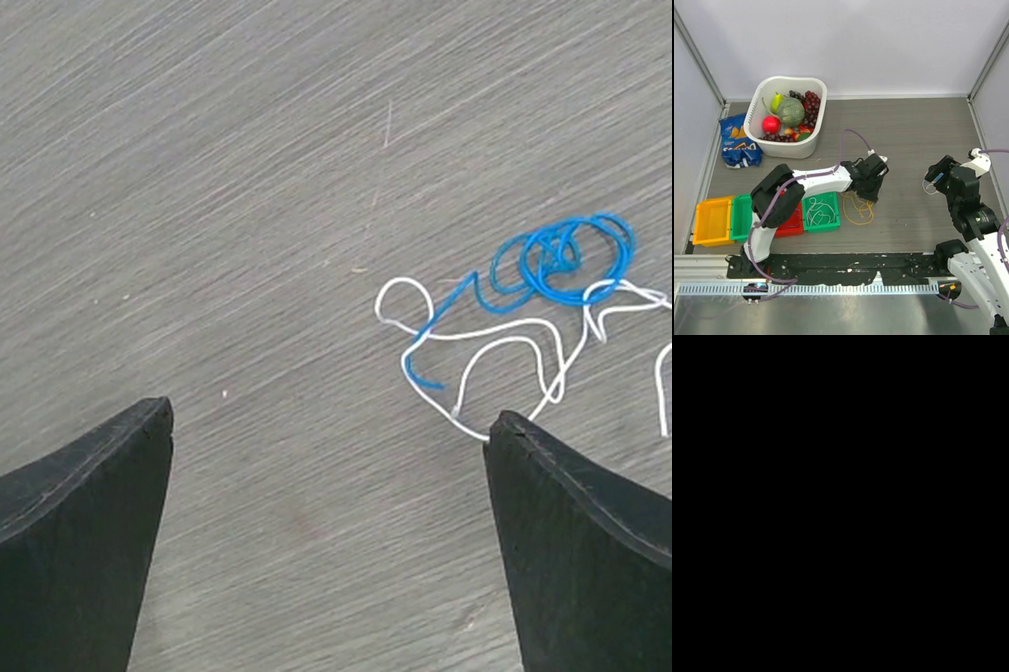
Operator: Give me the direct distance from the point at [186, 389] to the point at [119, 322]. Measure in centimetres. No need to be exact.
Robot: 6 centimetres
Operator: So how far away from us is the point at [67, 599] in this picture in centimetres? No need to be exact.
Robot: 10 centimetres
Operator: Work out how far the point at [232, 230] is from the camera's viewpoint. Measure in centimetres. No need to be exact.
Robot: 38 centimetres
Operator: From the camera's point of view, which is nearer: the point at [186, 389] or the point at [103, 45]?
Robot: the point at [186, 389]
Operator: Estimate the camera's range to the point at [657, 253]. Measure in centimetres. No need to be exact.
Robot: 30 centimetres
Operator: How far from the camera would you say the point at [119, 322] is in centimetres? No need to be exact.
Robot: 40 centimetres
